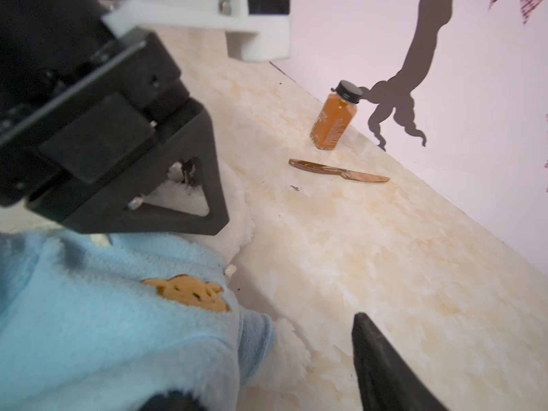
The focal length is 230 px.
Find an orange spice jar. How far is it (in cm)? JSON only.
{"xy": [338, 110], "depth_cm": 37.2}
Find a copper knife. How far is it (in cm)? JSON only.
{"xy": [313, 167], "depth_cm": 37.3}
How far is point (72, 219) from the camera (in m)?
0.08
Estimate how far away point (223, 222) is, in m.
0.15
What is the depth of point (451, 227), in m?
0.43
